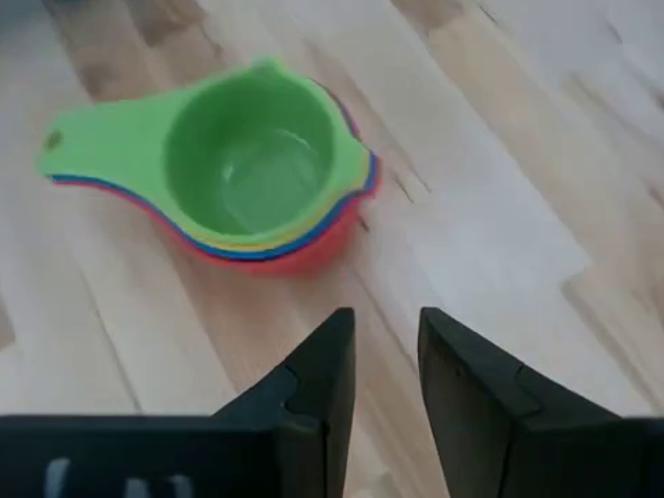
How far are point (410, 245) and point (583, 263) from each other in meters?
0.082

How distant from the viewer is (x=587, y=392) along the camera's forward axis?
0.193 metres

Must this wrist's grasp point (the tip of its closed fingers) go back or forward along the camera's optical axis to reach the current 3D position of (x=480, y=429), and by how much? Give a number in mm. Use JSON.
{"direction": "back", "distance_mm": 41}

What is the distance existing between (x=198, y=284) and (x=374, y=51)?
0.157 meters

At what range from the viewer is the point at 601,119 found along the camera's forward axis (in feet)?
0.727

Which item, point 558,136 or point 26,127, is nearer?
point 558,136

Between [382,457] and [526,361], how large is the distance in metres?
0.078

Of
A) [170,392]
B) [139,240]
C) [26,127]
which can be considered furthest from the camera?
[26,127]

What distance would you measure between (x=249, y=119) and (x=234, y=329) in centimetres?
9.9

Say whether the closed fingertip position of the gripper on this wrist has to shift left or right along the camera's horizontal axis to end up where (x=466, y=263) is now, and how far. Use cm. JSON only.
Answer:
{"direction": "right", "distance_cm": 5.1}

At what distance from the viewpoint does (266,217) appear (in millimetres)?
203

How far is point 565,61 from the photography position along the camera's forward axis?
0.231 meters

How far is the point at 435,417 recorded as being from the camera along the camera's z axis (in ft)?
0.293

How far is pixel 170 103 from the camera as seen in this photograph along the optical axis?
18.0cm

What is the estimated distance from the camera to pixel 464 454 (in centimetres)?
7.5

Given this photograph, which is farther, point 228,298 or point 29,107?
point 29,107

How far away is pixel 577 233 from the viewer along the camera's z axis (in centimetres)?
21.0

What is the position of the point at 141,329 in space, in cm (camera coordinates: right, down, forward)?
(-9.5, 4.0, 22.5)

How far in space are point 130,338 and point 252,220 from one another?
89 mm

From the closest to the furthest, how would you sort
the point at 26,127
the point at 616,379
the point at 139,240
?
the point at 616,379 → the point at 139,240 → the point at 26,127

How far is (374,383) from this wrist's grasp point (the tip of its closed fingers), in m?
0.106

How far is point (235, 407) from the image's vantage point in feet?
0.202

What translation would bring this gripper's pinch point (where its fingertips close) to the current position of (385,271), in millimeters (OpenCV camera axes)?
(12, -8, 109)

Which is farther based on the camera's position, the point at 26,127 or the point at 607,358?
the point at 26,127

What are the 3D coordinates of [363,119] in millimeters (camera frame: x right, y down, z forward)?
(17, -69, 238)

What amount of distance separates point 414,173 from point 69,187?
18.7 cm

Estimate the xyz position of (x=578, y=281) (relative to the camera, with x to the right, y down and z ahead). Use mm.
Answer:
(116, 15, 205)
